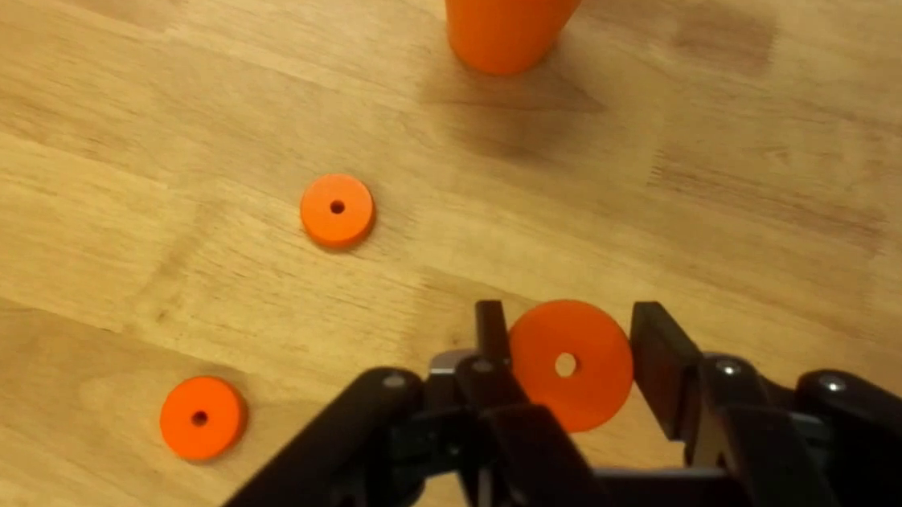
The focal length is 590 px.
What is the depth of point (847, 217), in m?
0.323
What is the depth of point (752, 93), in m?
0.333
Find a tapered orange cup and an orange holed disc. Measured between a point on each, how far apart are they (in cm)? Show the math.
Tapered orange cup: pixel (506, 28), depth ≈ 26.5 cm
Orange holed disc: pixel (599, 365), depth ≈ 15.9 cm
Gap across the image ≈ 13.6 cm
Depth gap = 26.5 − 15.9 = 10.6 cm
Straight-line distance = √(gap across the image² + depth gap²) = √(13.6² + 10.6²) = 17.2 cm
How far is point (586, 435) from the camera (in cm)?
28.9
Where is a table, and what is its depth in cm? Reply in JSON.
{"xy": [748, 246], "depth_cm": 31.5}
